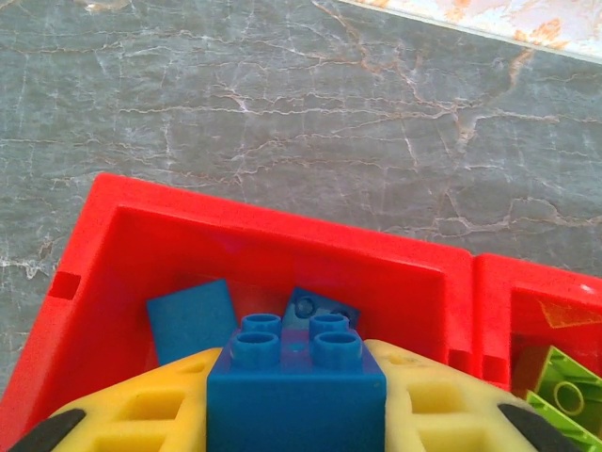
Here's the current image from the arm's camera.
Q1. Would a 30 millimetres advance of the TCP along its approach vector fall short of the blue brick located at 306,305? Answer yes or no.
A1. Yes.

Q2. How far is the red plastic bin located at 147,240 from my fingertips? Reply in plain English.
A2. Straight-line range from the fingertips to the red plastic bin located at 147,240: 63 millimetres.

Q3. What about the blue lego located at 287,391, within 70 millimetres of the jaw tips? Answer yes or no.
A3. Yes.

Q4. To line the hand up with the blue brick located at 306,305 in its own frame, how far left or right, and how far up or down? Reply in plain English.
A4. In the gripper's frame, pointing the fingers straight at the blue brick located at 306,305 calls for a shift of 2 millimetres right and 25 millimetres down.

